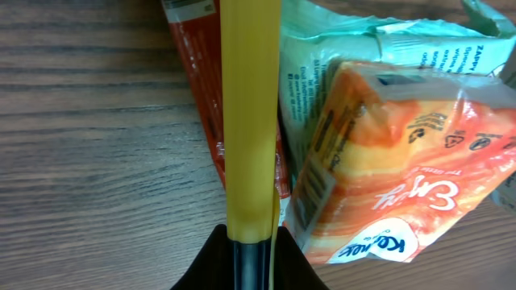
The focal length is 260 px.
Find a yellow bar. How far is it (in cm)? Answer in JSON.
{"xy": [250, 16], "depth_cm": 5.2}
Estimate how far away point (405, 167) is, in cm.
6.6
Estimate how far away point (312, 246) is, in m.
0.088
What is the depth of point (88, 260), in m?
0.134
